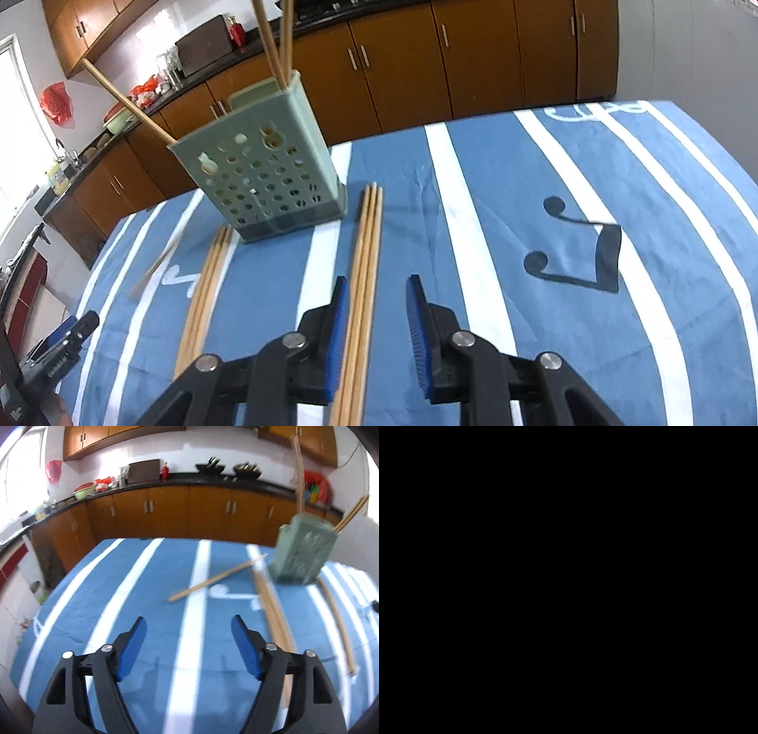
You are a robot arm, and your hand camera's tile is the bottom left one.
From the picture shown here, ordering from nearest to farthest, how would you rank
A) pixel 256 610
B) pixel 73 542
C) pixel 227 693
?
1. pixel 227 693
2. pixel 256 610
3. pixel 73 542

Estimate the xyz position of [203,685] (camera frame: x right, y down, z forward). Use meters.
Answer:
(0.016, 0.122, 0.138)

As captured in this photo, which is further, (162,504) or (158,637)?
(162,504)

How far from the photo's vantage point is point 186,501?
118.9 cm

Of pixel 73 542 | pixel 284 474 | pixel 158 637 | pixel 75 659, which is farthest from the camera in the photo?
pixel 284 474

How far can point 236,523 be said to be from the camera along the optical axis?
129.4 cm

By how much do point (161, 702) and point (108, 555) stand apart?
0.36m

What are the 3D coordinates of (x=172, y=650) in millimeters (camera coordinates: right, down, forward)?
(-22, 91, 175)

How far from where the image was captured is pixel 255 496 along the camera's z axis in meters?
1.09

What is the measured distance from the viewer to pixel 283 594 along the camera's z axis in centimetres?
24.8

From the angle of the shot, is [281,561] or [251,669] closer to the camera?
[251,669]

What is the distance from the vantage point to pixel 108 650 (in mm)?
66

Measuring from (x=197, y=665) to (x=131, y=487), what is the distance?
4.821 ft

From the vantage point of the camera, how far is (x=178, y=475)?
1.45m

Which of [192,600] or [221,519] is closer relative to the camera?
[192,600]

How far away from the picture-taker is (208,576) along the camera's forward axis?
0.29 m

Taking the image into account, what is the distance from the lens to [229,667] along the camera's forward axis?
155mm

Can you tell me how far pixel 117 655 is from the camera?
0.07 meters

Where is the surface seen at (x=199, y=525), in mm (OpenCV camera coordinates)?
(91, -521, 1339)

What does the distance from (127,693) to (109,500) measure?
1587 millimetres

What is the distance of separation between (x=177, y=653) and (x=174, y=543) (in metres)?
0.30

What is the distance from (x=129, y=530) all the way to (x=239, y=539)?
115.2cm

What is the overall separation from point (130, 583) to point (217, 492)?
120.0cm
